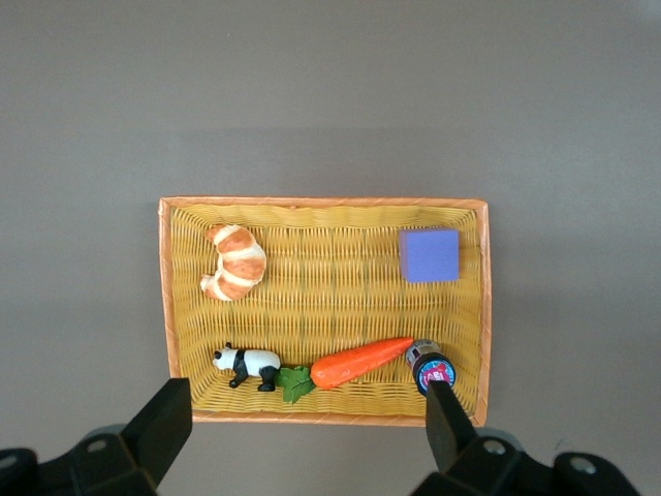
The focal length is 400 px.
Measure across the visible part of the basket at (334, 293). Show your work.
Physical size: about 39.5 cm
Edge pixels: (165, 310), (490, 312)
Size in pixels = sqrt((490 - 165)^2 + (312 - 310)^2) = 325 px
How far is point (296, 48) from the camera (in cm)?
52.0
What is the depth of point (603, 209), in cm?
53.1
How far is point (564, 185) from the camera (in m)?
0.53
